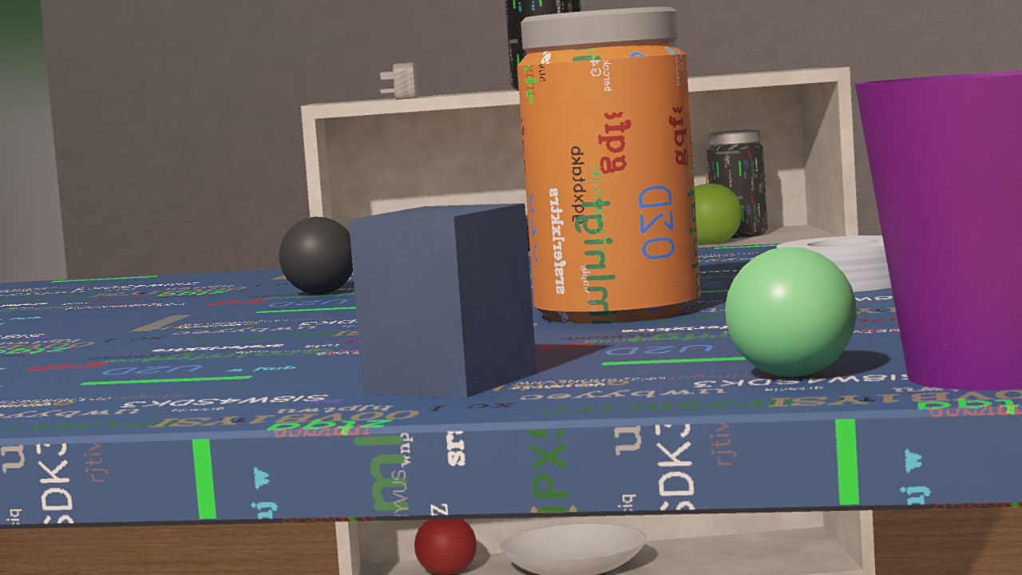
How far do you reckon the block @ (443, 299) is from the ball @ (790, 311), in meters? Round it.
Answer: 0.1 m
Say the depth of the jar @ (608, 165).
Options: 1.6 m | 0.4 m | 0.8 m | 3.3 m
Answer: 0.8 m
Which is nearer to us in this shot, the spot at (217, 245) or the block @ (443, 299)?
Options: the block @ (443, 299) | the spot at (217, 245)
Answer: the block @ (443, 299)
